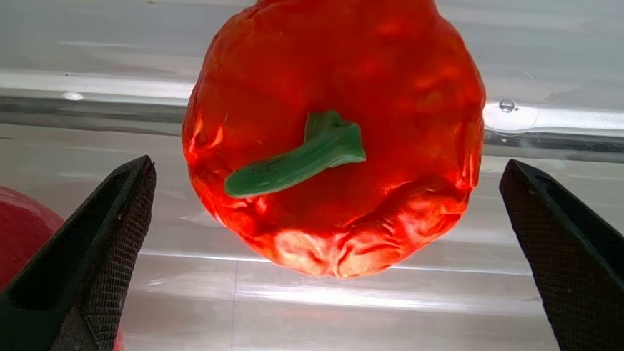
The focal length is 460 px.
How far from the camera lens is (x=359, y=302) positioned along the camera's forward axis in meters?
0.178

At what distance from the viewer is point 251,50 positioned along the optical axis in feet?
0.346

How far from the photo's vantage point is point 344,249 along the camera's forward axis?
0.357 ft

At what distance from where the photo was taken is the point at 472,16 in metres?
0.172

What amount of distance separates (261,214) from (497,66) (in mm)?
116

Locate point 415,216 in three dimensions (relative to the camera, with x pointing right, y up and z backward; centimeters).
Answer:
(2.4, -1.0, -10.7)

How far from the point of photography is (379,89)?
0.104m

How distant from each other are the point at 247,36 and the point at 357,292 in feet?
0.360

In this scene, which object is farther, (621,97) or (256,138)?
(621,97)

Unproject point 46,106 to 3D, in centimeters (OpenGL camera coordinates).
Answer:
(-10.0, 2.6, -16.9)

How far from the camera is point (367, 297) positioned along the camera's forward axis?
0.582ft

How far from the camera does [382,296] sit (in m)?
0.177

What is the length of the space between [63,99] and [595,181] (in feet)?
0.669

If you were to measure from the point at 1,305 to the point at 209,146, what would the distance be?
2.10 inches

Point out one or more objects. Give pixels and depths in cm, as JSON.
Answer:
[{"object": "orange-red pepper", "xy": [334, 121], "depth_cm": 9.9}]

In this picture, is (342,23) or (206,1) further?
(206,1)

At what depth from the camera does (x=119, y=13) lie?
0.167 meters
